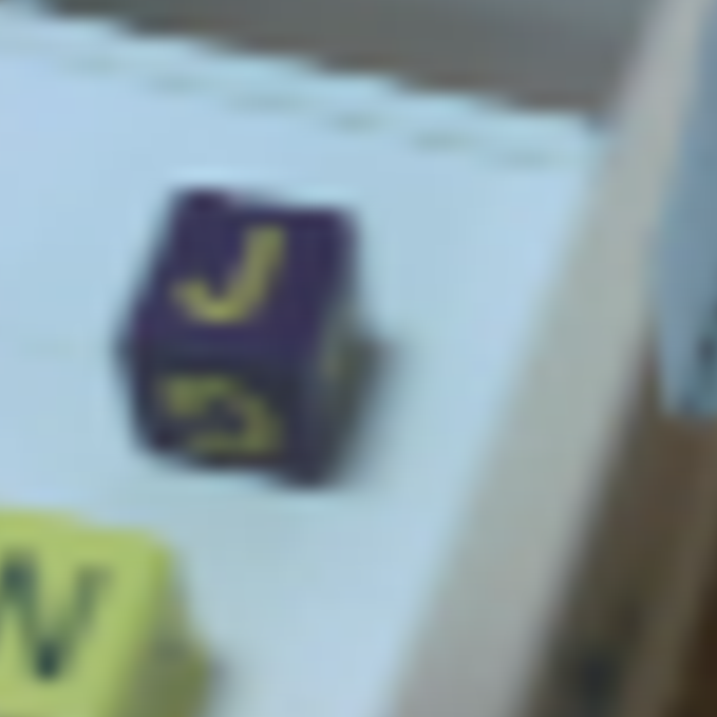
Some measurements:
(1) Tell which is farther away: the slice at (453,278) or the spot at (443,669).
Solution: There isn't a slice in this view.
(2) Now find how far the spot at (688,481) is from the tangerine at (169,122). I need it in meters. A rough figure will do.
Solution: This image doesn't seem to have a tangerine in it.
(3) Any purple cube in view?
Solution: Yep
